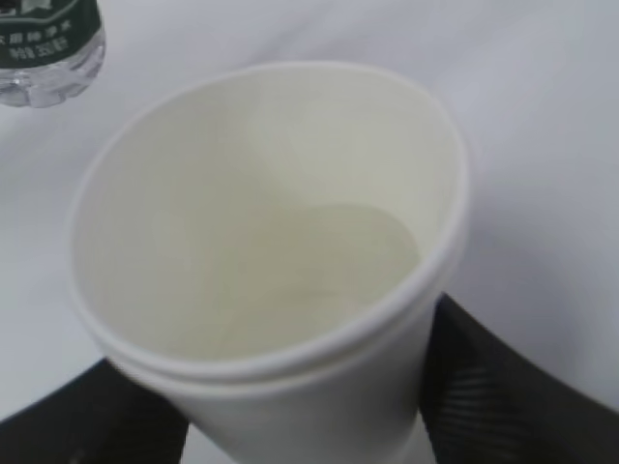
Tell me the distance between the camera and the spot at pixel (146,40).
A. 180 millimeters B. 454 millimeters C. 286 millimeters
B. 454 millimeters
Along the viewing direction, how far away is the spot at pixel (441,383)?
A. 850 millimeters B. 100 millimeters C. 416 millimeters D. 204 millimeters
B. 100 millimeters
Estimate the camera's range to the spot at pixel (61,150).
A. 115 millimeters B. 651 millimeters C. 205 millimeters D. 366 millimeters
D. 366 millimeters
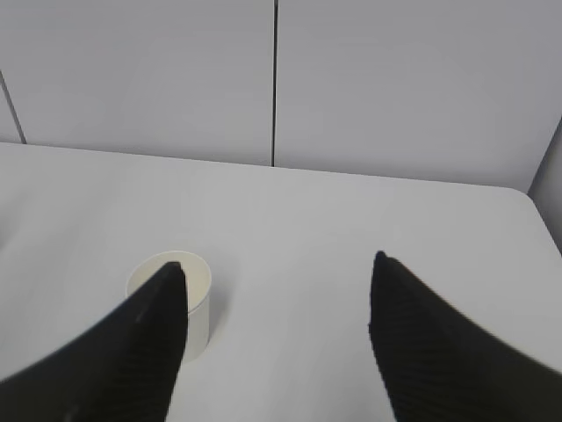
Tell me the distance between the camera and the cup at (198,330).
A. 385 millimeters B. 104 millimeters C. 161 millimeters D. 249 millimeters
A. 385 millimeters
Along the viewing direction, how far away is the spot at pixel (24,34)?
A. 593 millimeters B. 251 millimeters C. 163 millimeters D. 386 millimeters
A. 593 millimeters
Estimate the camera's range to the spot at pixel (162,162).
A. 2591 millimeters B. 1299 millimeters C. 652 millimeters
C. 652 millimeters
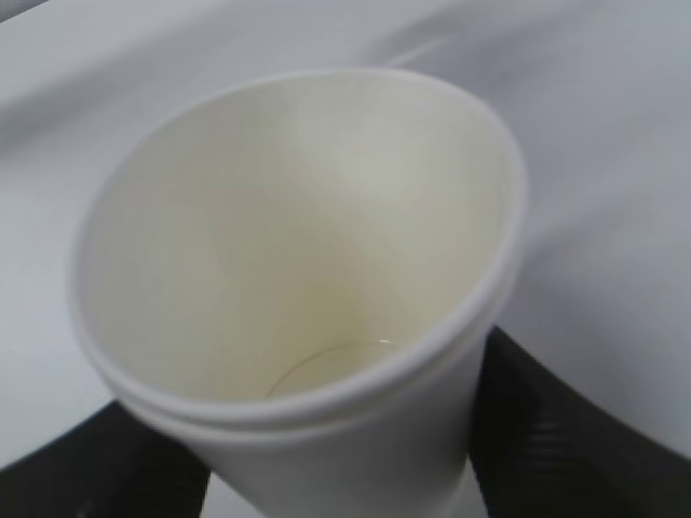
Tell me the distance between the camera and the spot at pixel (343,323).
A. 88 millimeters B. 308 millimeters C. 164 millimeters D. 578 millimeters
C. 164 millimeters
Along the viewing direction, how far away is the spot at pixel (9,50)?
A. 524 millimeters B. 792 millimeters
A. 524 millimeters
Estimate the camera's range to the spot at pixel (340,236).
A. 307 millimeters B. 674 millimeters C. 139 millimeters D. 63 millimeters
C. 139 millimeters
